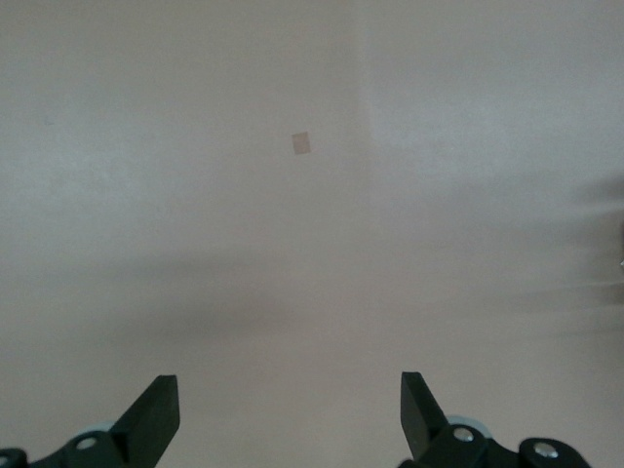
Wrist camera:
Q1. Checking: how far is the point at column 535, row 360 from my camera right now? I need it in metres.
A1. 0.583 metres.

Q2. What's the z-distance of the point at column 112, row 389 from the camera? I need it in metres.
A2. 0.596 metres.

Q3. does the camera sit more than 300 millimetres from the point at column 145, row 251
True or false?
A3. True.

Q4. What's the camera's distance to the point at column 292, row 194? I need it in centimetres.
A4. 55.7 centimetres.

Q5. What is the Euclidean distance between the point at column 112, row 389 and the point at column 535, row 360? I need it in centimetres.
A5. 66.8 centimetres.

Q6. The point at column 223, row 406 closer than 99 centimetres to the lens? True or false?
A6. True.

